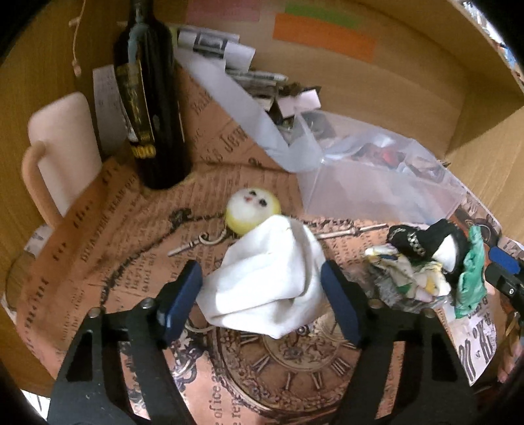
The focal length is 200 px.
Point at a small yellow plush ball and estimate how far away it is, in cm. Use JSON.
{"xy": [254, 209], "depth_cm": 16.1}
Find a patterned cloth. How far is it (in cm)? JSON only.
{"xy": [406, 278], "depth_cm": 11.7}
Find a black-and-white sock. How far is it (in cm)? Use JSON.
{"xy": [432, 242], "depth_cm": 11.4}
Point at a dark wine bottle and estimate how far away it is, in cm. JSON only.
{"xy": [151, 97], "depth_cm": 16.1}
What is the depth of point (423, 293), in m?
0.10
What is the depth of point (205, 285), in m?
0.10
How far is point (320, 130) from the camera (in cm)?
30.1
